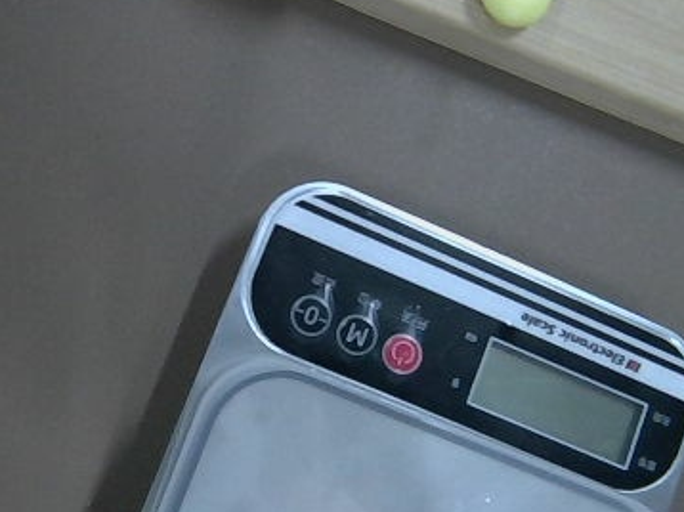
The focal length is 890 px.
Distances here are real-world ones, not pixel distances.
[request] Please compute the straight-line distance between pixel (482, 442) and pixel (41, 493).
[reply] 128mm
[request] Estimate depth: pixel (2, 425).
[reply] 248mm
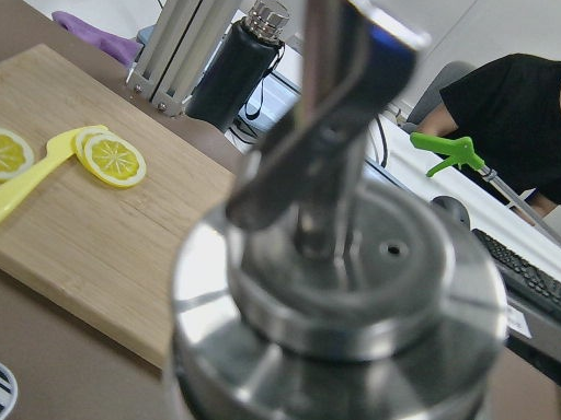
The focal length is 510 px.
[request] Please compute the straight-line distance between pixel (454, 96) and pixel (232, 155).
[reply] 1011mm
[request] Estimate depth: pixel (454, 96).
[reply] 1409mm
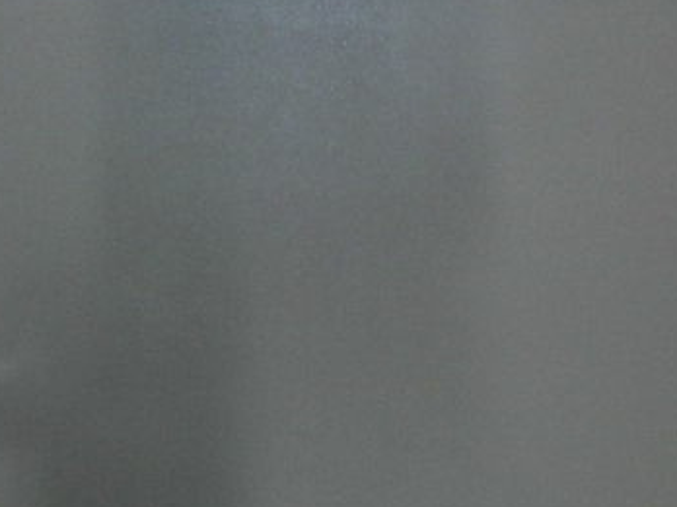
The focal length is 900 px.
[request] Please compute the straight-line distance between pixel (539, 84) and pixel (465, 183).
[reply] 58mm
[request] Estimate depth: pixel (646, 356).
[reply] 392mm
